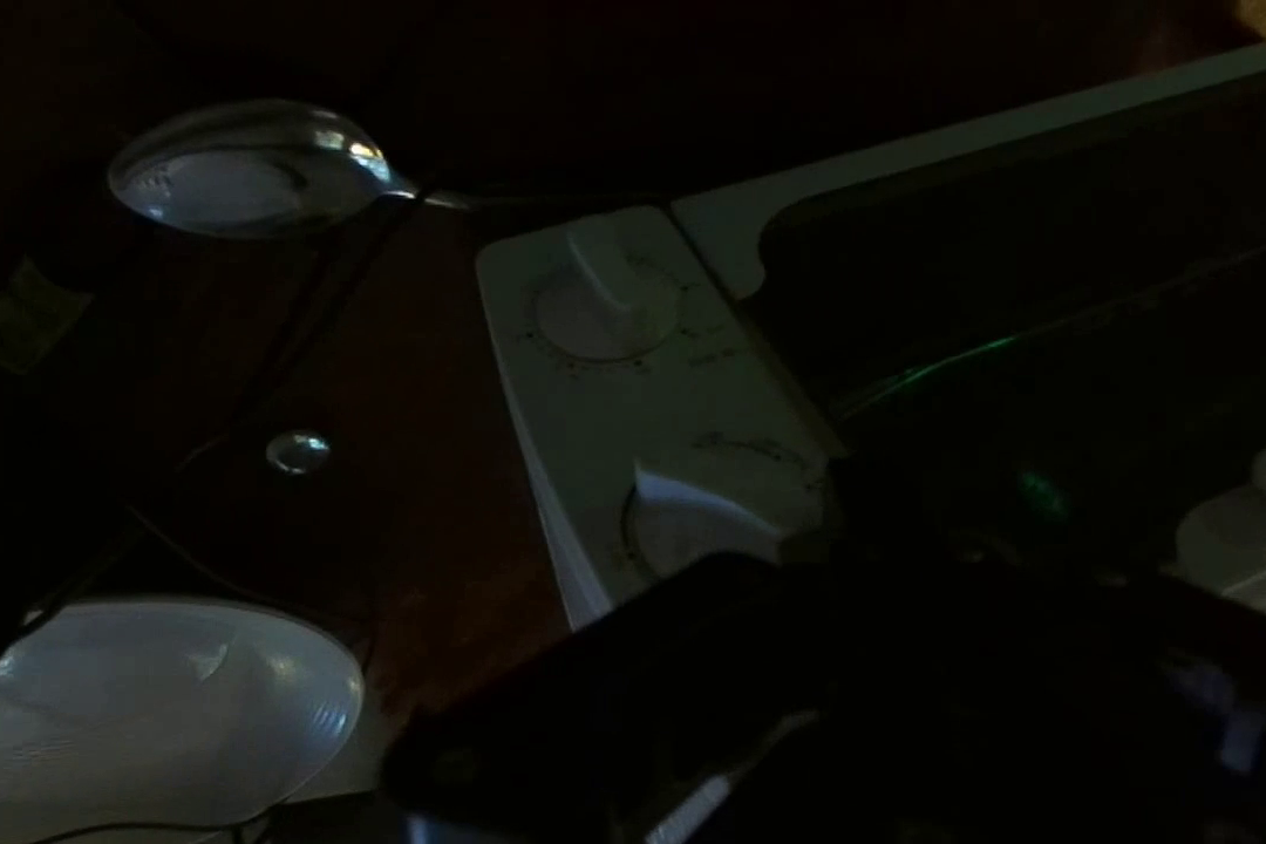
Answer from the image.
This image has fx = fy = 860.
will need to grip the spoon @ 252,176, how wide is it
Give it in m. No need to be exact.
0.04 metres

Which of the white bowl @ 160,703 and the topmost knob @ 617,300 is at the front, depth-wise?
the topmost knob

